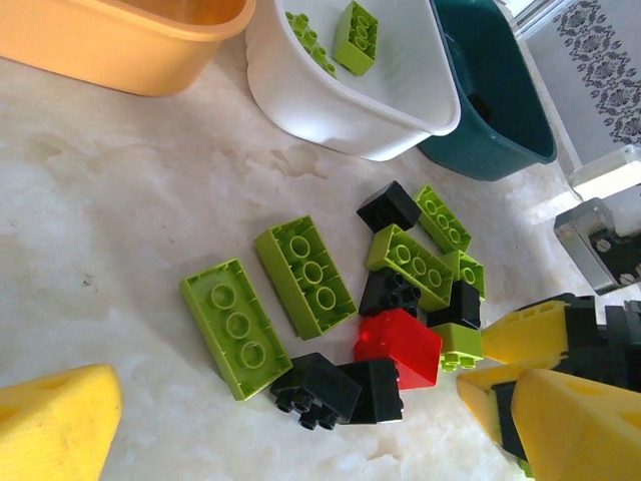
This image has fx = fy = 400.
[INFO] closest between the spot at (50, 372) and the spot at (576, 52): spot at (50, 372)
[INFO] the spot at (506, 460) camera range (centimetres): 28.4
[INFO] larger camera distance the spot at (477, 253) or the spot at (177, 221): spot at (477, 253)
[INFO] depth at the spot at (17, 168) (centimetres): 17.4
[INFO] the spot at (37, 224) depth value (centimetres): 17.1
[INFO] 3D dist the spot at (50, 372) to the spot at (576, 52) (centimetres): 92.2
